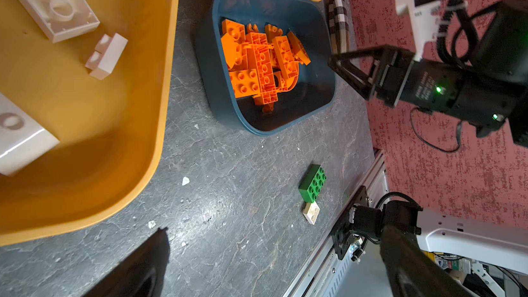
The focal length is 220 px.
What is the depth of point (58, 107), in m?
0.17
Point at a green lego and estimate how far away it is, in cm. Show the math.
Position in the image: (310, 186)
Edge pixels: (304, 200), (320, 166)
Span in the image = sqrt((320 - 304)**2 + (200 - 166)**2) = 38 px
Physical span ~ 6.8 cm
Depth = focal length * physical span / span in the image = 220 * 6.8 / 38 = 39.4 cm
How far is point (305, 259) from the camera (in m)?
0.40
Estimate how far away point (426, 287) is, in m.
0.07
